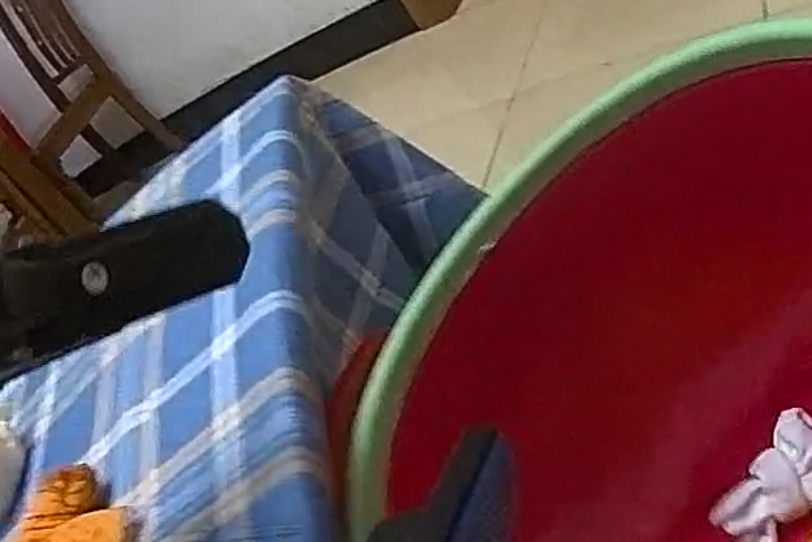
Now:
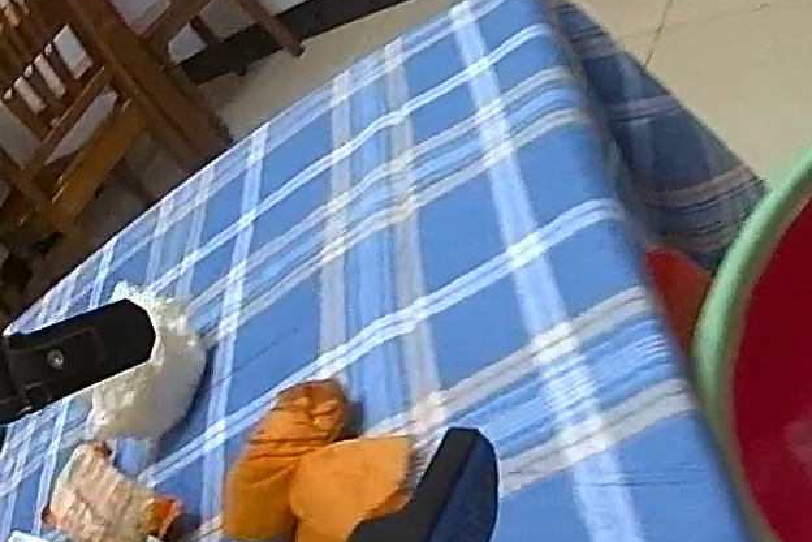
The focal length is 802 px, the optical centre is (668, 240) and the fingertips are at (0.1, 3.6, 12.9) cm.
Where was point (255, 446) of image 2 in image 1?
[27, 522]
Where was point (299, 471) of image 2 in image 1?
[51, 540]
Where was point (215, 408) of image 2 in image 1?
[29, 497]
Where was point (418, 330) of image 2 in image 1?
[151, 418]
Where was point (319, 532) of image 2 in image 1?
out of view
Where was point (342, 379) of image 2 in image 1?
[98, 464]
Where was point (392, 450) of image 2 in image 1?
[115, 519]
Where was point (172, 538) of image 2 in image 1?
out of view
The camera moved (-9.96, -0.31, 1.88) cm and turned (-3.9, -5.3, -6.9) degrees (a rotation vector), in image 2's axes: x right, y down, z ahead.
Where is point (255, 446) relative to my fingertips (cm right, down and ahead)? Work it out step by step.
In image 1: (27, 522)
Lens distortion: too large to triangulate
Depth ≈ 22.3 cm
Right of the camera ≈ -13.0 cm
Down from the camera ≈ 6.5 cm
From the fingertips = (right, down, depth) − fingertips = (-13.0, 6.5, 22.3) − (0.1, 3.6, 12.9) = (-13.1, 2.9, 9.4) cm
If I closed now, would that point be between the fingertips? no
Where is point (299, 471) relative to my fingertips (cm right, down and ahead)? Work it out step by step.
In image 1: (51, 540)
Lens distortion: too large to triangulate
Depth ≈ 21.6 cm
Right of the camera ≈ -11.1 cm
Down from the camera ≈ 6.9 cm
From the fingertips = (right, down, depth) − fingertips = (-11.1, 6.9, 21.6) − (0.1, 3.6, 12.9) = (-11.2, 3.3, 8.7) cm
If I closed now, would that point be between the fingertips? no
